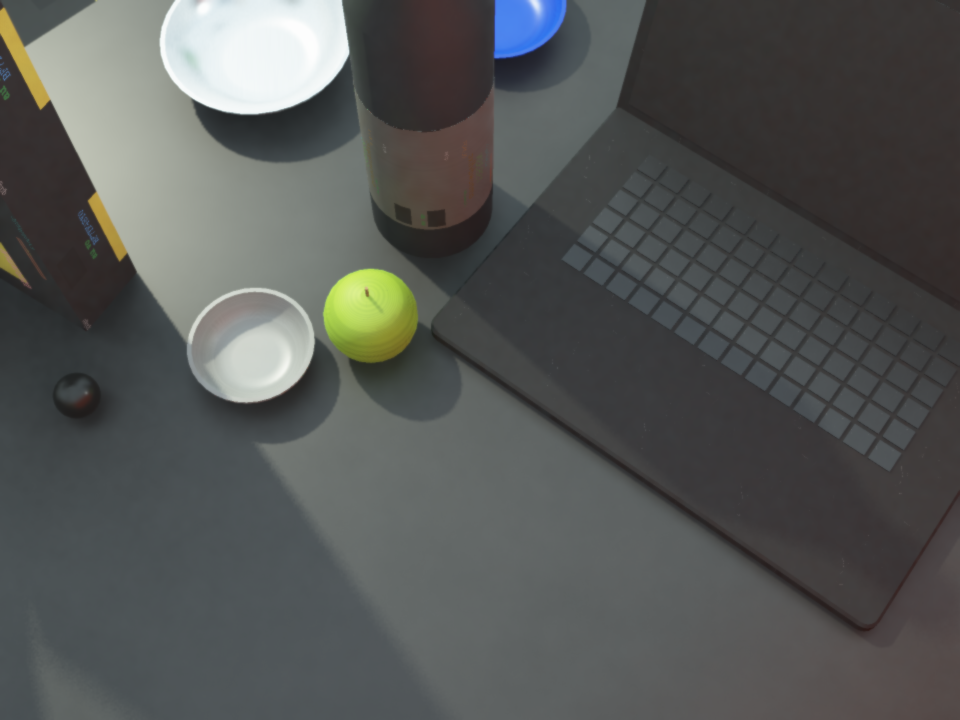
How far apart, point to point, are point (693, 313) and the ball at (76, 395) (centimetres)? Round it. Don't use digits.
Forty-two centimetres.
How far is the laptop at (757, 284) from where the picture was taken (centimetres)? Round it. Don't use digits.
Eighty-nine centimetres.
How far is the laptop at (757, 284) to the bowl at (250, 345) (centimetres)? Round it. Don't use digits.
Thirty-five centimetres.
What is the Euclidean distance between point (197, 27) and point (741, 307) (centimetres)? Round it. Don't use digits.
Forty-seven centimetres.
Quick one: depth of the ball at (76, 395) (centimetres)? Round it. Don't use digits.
Eighty-three centimetres.
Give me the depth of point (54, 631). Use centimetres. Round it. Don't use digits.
Eighty centimetres.
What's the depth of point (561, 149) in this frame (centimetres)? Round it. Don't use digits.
Ninety-five centimetres.
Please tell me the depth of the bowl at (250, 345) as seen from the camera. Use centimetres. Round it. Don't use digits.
Eighty-eight centimetres.
